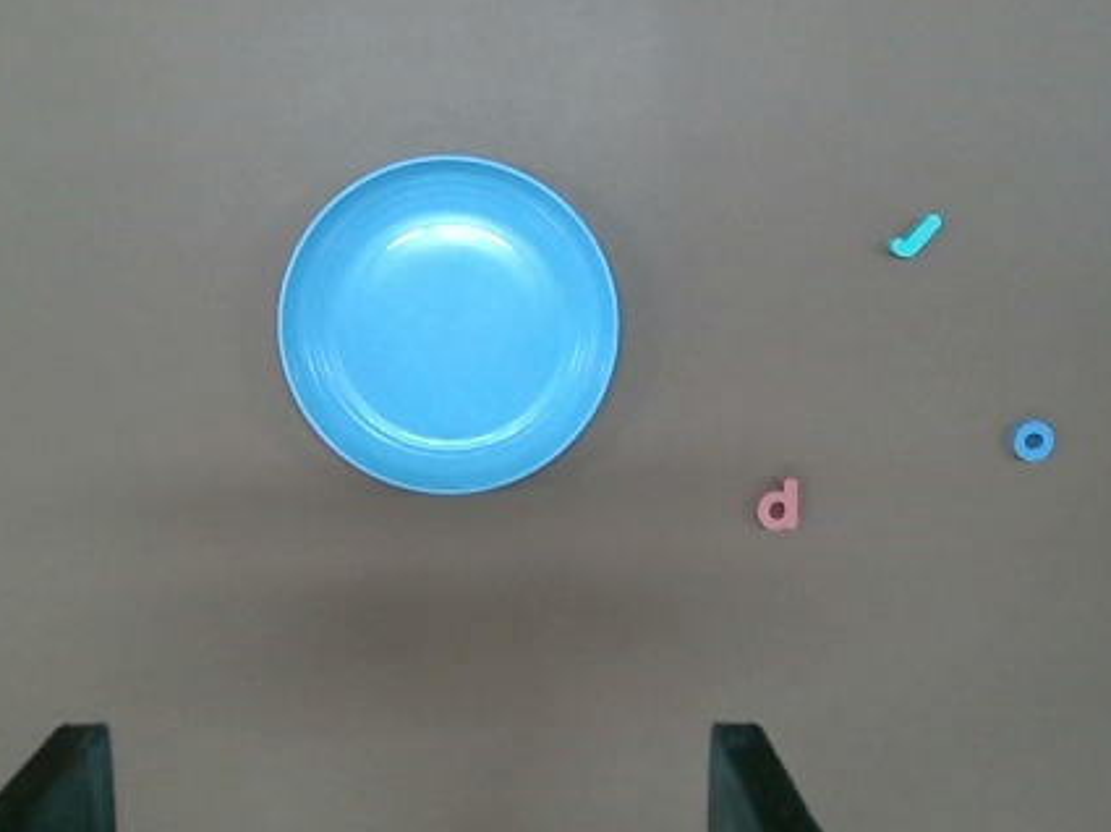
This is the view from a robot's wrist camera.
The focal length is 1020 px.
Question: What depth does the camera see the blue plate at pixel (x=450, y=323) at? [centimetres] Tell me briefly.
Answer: The camera is separated from the blue plate at pixel (x=450, y=323) by 60.8 centimetres.

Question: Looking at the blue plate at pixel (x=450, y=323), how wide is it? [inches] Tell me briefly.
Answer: The physical width of the blue plate at pixel (x=450, y=323) comes out to 7.9 inches.

